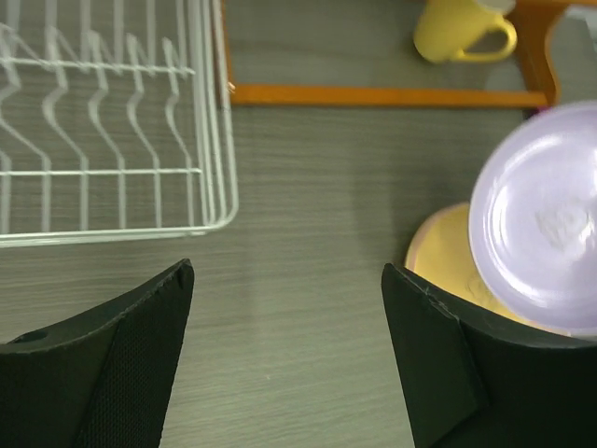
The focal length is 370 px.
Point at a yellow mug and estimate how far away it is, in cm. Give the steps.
Position in the image: (451, 25)
Endpoints: (415, 31), (515, 31)
Size in pixels = 515 - 415 = 100 px
Real size ~ 11.7 cm
Distance from the camera = focal length * real size / size in pixels = 370 * 11.7 / 100 = 43.3 cm
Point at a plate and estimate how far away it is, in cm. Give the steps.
Position in the image: (534, 203)
Endpoints: (532, 119), (532, 320)
Size in pixels = 320 - 119 = 201 px
Real size ~ 17.4 cm
Distance from the camera = focal length * real size / size in pixels = 370 * 17.4 / 201 = 32.0 cm
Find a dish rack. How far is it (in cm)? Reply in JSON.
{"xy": [117, 144], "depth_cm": 35.7}
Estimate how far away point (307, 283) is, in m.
0.38
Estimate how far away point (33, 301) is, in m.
0.31
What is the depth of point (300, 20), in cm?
45.5
